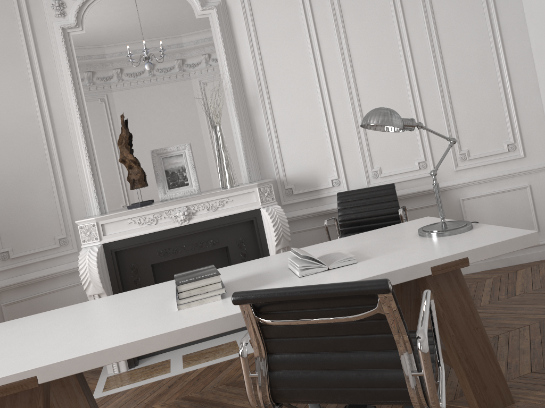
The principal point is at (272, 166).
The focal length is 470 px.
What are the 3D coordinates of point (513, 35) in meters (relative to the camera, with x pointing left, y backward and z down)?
(-2.04, -3.98, -1.11)

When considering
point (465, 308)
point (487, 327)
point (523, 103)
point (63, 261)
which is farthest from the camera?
point (523, 103)

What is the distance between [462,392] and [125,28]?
3481mm

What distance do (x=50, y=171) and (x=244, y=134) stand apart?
5.16 feet

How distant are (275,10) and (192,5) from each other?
2.32 feet

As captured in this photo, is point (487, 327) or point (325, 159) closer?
point (487, 327)

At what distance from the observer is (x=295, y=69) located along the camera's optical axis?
4.09 metres

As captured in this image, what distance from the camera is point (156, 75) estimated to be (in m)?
3.92

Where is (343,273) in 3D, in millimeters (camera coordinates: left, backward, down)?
(-307, -2030, 465)

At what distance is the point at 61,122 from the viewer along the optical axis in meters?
3.79

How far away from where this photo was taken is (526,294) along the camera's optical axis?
131 inches

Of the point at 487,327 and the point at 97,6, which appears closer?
the point at 487,327

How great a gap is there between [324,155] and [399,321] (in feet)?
9.38

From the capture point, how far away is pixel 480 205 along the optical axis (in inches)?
158

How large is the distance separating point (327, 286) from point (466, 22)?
3.47 metres

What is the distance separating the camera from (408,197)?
160 inches

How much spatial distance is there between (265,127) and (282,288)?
2834mm

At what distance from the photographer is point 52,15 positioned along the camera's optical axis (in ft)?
12.4

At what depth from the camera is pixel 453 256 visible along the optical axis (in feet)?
6.50

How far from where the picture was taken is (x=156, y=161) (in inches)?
152

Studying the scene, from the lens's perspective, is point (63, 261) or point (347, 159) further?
point (347, 159)

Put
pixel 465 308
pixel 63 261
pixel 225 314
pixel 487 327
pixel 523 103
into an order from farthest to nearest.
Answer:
pixel 523 103
pixel 63 261
pixel 487 327
pixel 465 308
pixel 225 314

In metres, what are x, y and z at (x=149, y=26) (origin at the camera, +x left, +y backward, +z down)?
(1.02, -3.92, -1.16)
